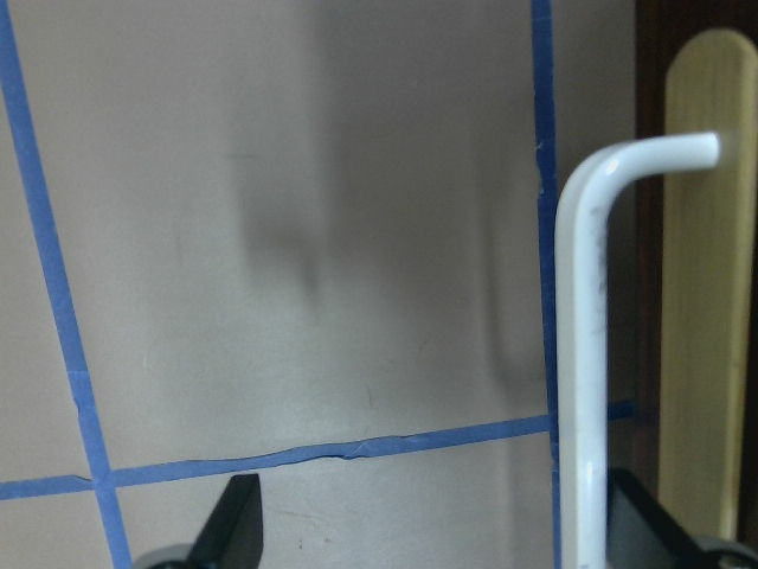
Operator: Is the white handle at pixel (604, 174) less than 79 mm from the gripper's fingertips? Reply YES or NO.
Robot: NO.
